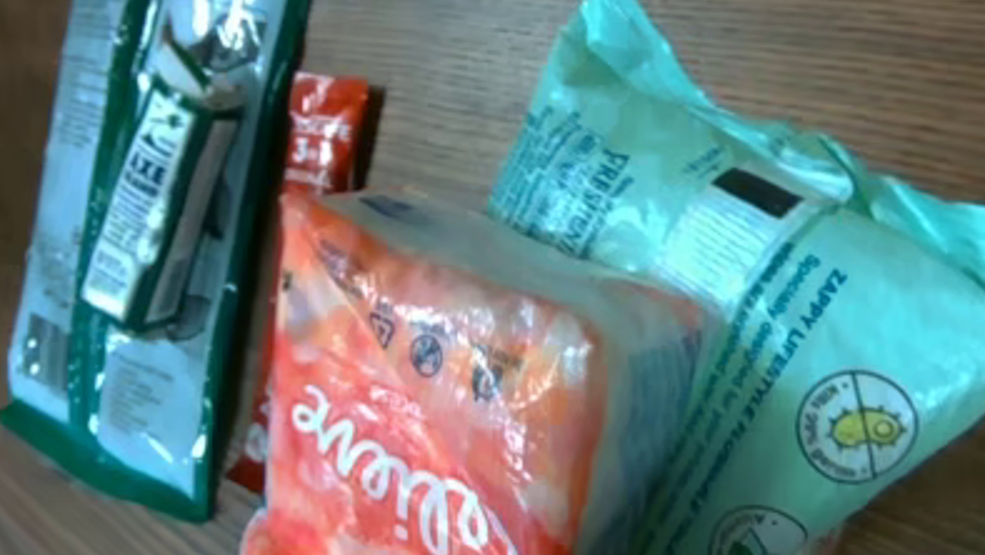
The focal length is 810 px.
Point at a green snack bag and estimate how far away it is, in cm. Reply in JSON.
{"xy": [901, 298], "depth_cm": 9.0}
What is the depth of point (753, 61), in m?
0.21
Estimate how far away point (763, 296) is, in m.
0.09
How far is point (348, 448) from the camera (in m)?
0.10
